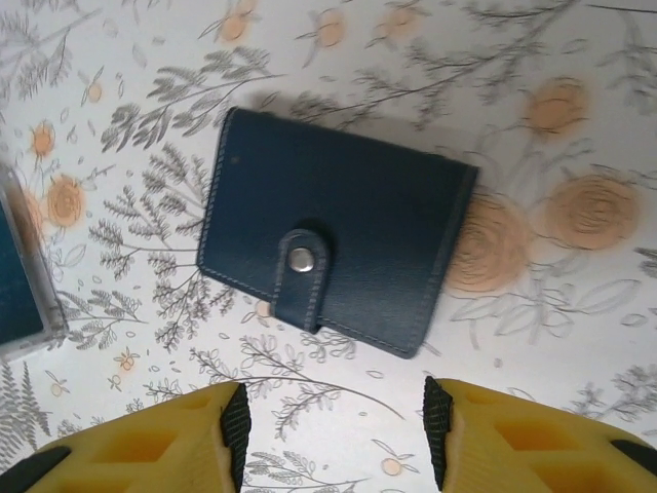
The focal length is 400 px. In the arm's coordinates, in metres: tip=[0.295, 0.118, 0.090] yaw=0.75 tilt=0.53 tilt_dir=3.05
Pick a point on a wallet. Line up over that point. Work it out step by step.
Wallet: pixel (339, 241)
Going straight down, the gripper lands at: (393, 332)
Error right in the picture ≈ -0.020 m
Error up in the picture ≈ 0.035 m
Picture right, in the arm's axes = (cos(yaw), sin(yaw)) = (cos(0.75), sin(0.75)) = (0.732, 0.682)
Picture up, in the arm's axes = (-sin(yaw), cos(yaw)) = (-0.682, 0.732)
Move = error right × picture right + error up × picture up = -0.020 × (0.732, 0.682) + 0.035 × (-0.682, 0.732) = (-0.039, 0.012) m
Target = tip + move = (0.295, 0.118) + (-0.039, 0.012) = (0.256, 0.130) m
Length of the move = √((-0.039)² + 0.012²) = 0.041 m
Already lined up (within 0.02 m)? 0.041 ≥ 0.02, so no
